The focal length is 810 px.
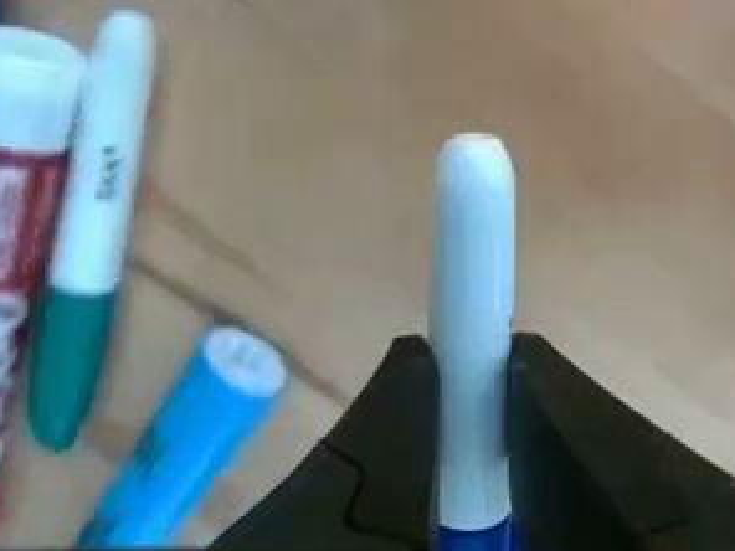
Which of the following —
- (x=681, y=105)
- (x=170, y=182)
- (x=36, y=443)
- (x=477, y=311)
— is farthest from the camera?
(x=36, y=443)

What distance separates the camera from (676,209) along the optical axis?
136 mm

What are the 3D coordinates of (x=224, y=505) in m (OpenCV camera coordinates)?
(-0.030, 0.049, 0.176)

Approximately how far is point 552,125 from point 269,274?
2.30 inches

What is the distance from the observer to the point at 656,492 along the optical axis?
2.64 inches

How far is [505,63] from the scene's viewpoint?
0.13 meters

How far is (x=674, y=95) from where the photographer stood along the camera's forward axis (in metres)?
0.13

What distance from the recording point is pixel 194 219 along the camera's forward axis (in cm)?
15.1

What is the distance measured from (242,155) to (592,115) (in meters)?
0.06

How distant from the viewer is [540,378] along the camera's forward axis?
9.5 cm

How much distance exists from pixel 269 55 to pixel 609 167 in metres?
0.06

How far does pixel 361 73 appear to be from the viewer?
0.446ft

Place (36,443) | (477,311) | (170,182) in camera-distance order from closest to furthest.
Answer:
(477,311)
(170,182)
(36,443)

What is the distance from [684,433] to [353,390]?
2.50 inches

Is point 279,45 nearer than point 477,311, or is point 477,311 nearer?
point 477,311

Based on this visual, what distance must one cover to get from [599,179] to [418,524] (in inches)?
3.44

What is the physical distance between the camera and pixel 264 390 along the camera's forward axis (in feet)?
0.49

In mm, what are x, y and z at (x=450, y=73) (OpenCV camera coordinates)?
(14, -34, 133)

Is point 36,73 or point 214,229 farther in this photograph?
point 214,229

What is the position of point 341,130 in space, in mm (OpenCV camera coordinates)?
(-4, -25, 140)

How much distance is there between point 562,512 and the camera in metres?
0.08

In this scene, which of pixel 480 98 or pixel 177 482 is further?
pixel 177 482

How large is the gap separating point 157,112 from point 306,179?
1.14 inches
